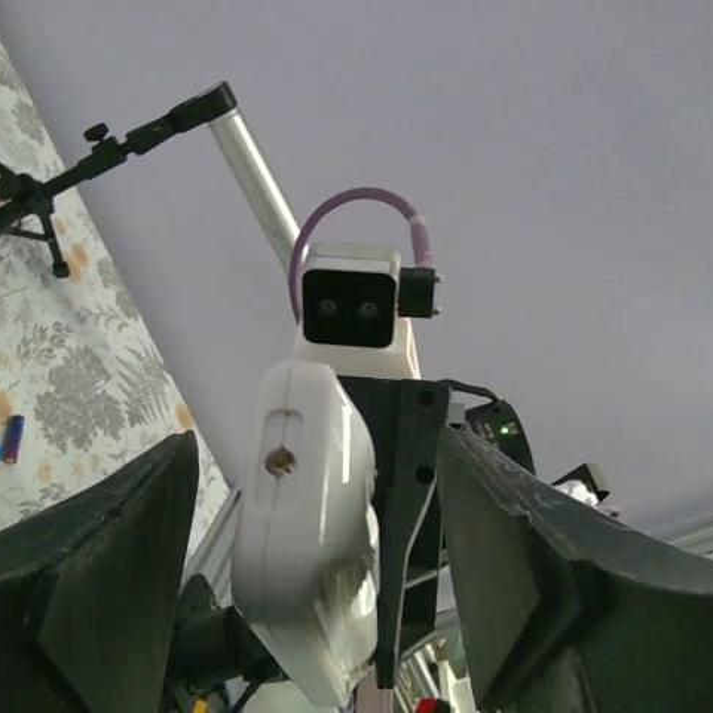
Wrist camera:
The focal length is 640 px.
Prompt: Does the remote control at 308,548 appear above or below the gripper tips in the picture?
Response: below

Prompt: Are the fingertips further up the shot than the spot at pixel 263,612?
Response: yes

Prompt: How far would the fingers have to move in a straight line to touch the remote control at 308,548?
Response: 41 millimeters

